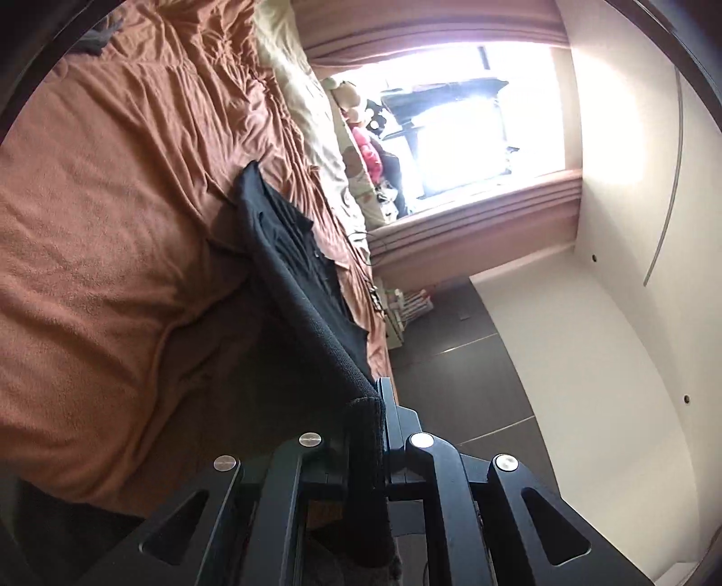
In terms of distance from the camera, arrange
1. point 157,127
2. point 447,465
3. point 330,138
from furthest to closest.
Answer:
point 330,138 > point 157,127 > point 447,465

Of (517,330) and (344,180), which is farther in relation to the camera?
(517,330)

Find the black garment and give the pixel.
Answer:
(293, 271)

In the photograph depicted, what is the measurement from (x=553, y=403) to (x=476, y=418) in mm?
545

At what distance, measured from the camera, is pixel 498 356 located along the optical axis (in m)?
1.76

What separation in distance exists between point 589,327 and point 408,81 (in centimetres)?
221.8

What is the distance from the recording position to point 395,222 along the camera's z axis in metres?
1.80

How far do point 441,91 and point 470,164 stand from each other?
95.0 centimetres

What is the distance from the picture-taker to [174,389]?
0.585ft

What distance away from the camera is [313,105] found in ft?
2.82

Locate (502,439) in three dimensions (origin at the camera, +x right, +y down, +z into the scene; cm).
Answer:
(85.5, 76.7, 141.1)

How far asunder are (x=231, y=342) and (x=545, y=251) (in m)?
2.67

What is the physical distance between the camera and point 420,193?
7.948 feet

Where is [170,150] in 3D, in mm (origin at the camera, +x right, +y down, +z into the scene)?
(-238, -203, 239)

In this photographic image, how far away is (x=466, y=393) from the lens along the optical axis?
168.6 centimetres

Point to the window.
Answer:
(465, 122)

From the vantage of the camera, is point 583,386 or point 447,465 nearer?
point 447,465

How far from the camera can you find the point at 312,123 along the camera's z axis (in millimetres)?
856

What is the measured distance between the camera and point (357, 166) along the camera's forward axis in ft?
5.16
